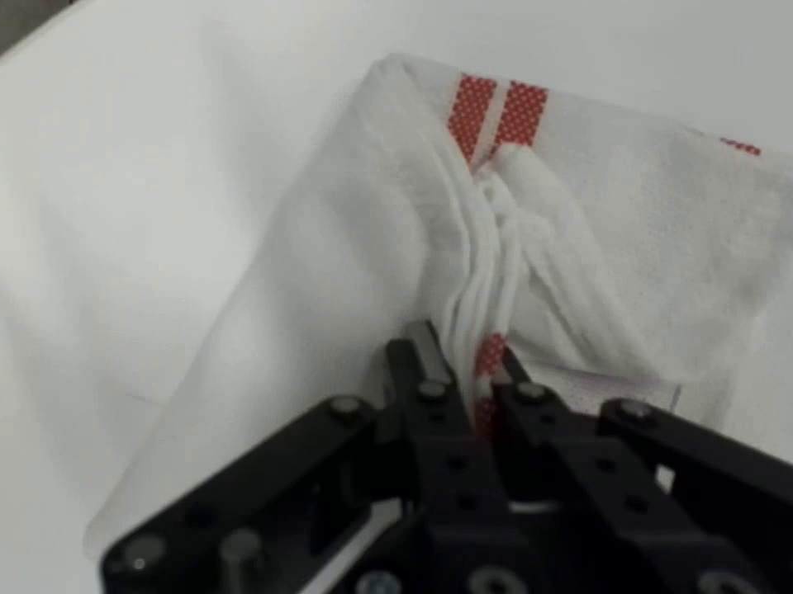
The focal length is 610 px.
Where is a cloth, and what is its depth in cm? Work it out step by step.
Pixel: (512, 211)
Endpoints: (385, 60), (478, 397)
Size in pixels = √((478 − 385)² + (397 − 60)²) = 350 px
True size ≈ 9.5 cm
Depth = focal length × true size / size in pixels = 610 × 9.5 / 350 = 16.6 cm
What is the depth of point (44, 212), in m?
0.20
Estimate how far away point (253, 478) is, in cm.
9.9
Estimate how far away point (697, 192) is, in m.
0.16
